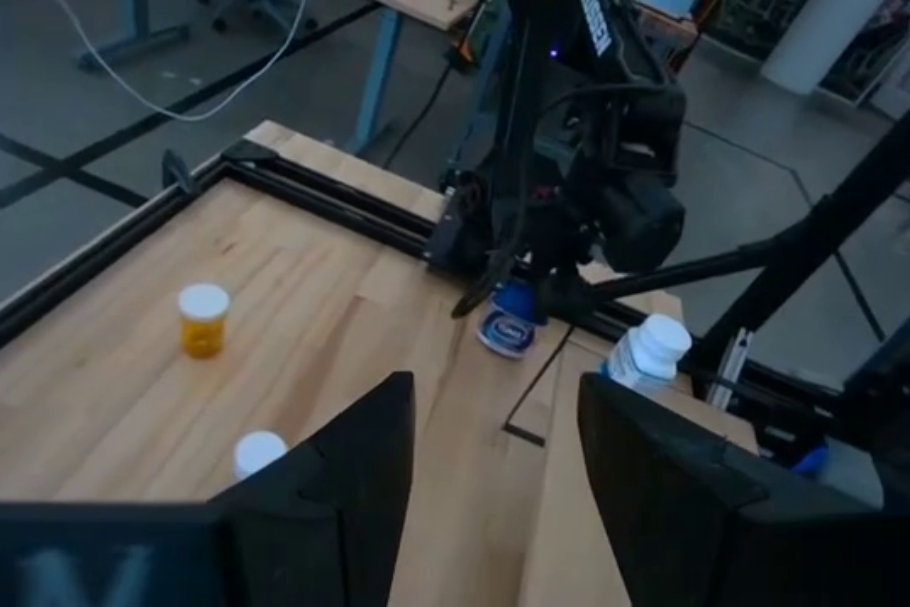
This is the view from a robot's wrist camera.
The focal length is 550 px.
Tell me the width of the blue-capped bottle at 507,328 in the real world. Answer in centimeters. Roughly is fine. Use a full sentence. From the image, the width of the blue-capped bottle at 507,328 is estimated at 6 cm.
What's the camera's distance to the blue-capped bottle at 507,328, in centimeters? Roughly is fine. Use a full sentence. Relative to the camera, the blue-capped bottle at 507,328 sits at a depth of 67 cm.
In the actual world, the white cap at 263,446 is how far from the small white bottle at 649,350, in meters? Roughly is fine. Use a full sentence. The distance of the white cap at 263,446 from the small white bottle at 649,350 is about 0.32 m.
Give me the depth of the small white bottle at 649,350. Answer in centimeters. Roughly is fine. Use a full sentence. The small white bottle at 649,350 lies at roughly 44 cm from the camera.
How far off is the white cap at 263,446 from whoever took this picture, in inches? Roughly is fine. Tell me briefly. The depth of the white cap at 263,446 is 17 in.
